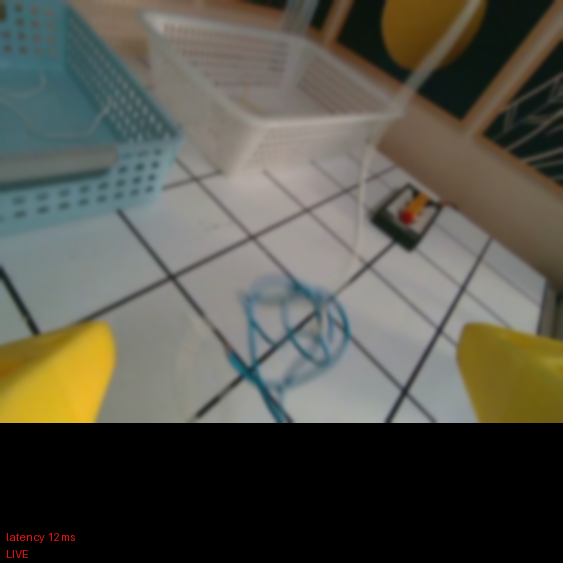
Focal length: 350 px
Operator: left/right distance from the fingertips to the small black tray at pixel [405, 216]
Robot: 168 mm right
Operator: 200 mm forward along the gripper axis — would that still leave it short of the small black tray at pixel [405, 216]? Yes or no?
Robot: yes
